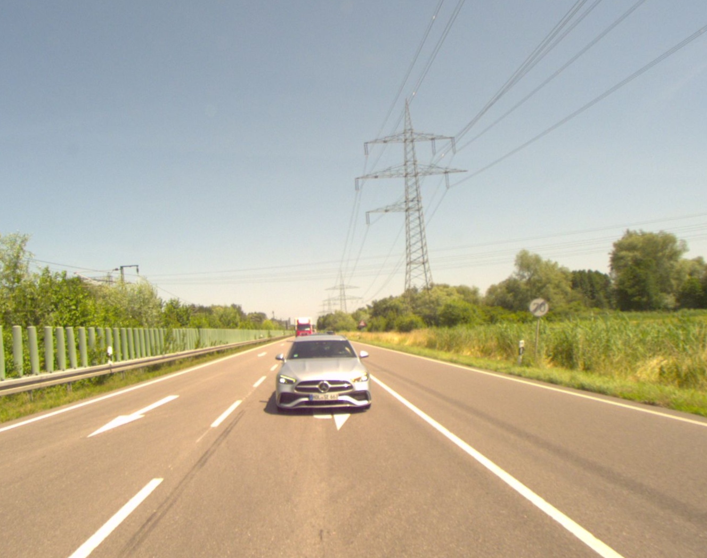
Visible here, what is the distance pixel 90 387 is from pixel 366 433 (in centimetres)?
1077

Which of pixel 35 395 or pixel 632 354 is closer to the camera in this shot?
pixel 35 395

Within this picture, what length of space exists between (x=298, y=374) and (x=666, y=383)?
8592 mm

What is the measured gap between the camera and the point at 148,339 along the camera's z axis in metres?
19.7

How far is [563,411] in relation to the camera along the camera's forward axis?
9.62 meters

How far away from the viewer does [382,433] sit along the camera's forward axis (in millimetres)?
7655

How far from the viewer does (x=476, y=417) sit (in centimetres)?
893

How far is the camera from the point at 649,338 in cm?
1501

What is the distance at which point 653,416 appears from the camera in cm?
889

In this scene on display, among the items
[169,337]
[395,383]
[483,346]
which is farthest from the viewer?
[483,346]

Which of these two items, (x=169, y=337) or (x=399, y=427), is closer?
(x=399, y=427)

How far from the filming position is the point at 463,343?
1056 inches

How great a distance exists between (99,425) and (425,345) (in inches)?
1135

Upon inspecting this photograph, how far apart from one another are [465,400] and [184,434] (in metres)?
6.38

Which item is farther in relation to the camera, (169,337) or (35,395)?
(169,337)

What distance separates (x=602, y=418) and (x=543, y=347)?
10.4m

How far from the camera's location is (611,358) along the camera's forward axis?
14.8 metres

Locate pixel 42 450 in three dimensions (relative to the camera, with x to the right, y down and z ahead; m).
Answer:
(-4.80, 2.61, 6.75)

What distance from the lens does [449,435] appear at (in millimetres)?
7472

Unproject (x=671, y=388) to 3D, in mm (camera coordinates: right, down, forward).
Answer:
(7190, 2583, 11739)

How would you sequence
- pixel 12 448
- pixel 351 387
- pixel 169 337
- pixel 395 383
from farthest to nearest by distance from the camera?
1. pixel 169 337
2. pixel 395 383
3. pixel 351 387
4. pixel 12 448

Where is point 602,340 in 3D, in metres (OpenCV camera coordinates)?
(7.23, 1.90, 15.07)

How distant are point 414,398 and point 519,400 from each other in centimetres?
226
